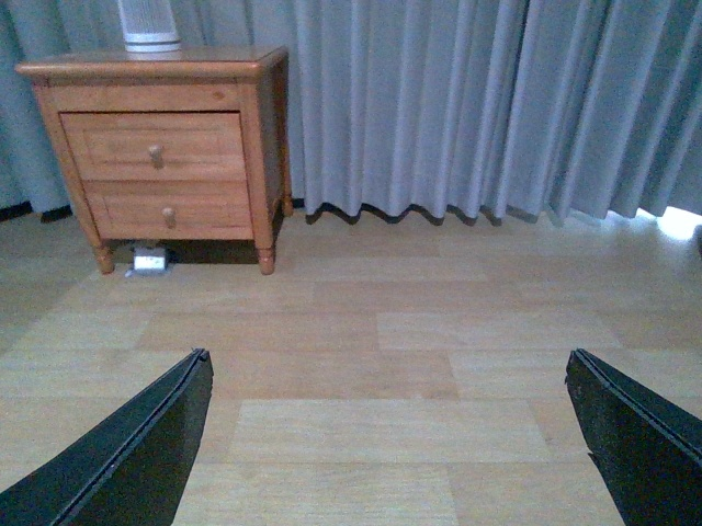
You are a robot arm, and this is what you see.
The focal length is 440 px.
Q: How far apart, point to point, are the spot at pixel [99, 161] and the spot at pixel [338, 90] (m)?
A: Best guess: 0.548 m.
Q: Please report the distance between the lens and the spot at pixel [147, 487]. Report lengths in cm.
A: Around 7.5 cm.
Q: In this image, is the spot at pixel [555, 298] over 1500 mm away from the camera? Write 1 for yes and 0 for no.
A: 0
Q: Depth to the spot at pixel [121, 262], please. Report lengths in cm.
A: Estimated at 115.7 cm.
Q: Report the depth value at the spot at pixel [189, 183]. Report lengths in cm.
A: The depth is 90.8 cm.
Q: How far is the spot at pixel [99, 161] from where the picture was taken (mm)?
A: Somewhere near 891 mm.
